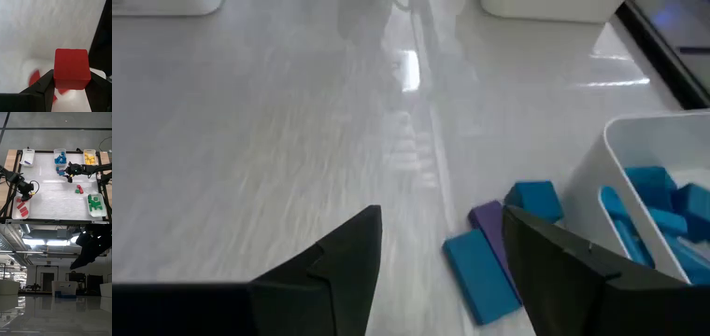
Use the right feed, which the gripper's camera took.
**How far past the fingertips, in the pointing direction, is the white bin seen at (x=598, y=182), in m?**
0.090 meters

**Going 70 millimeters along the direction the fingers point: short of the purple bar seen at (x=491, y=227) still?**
yes

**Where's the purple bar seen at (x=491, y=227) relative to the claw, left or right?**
right

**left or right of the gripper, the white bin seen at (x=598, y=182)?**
right

